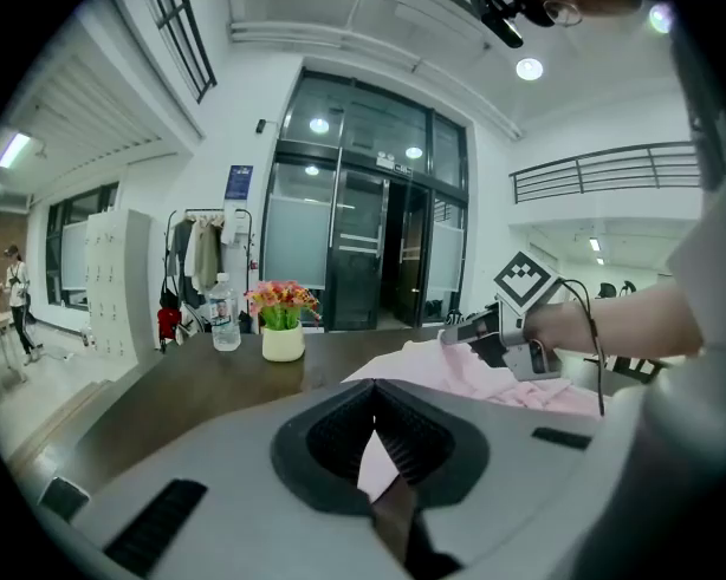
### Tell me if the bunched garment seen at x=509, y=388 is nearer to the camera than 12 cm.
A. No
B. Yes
A.

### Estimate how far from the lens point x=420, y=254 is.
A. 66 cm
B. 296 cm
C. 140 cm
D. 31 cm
B.

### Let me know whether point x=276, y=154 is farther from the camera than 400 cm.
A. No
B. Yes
A.

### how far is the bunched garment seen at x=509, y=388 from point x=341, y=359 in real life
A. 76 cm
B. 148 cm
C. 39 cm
C.

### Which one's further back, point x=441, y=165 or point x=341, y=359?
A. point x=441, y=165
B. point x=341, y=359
A.

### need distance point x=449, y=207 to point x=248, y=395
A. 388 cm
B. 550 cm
A.

